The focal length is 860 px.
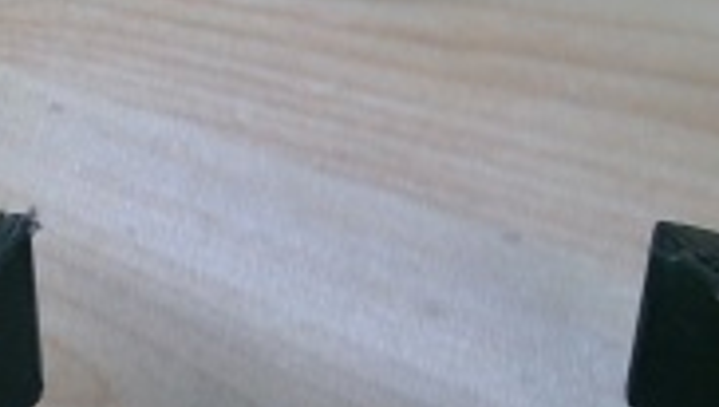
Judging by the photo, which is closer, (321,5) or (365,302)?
(365,302)

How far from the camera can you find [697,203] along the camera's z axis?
0.145 m

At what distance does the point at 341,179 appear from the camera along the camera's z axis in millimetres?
142

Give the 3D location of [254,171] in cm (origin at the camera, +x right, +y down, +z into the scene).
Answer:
(-1.8, -0.5, 14.1)

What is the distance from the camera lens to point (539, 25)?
0.529 feet

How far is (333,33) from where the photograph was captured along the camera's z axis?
0.157 meters

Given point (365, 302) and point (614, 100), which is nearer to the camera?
point (365, 302)

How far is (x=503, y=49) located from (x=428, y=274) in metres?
0.047

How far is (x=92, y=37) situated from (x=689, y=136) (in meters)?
0.105

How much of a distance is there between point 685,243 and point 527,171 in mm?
51

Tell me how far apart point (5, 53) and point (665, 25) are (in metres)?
0.119

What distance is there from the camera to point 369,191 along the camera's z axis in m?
0.141

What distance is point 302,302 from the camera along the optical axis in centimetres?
13.0

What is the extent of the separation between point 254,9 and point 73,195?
49mm

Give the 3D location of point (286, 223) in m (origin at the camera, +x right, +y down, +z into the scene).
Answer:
(-0.012, 0.003, 0.137)

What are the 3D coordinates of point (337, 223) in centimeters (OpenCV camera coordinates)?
(-0.4, 0.3, 13.7)

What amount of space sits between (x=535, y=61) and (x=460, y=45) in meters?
0.013

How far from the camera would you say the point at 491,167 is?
145mm

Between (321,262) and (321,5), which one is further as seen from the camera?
(321,5)

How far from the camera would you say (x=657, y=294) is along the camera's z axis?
96mm

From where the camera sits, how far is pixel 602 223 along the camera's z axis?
0.142 meters
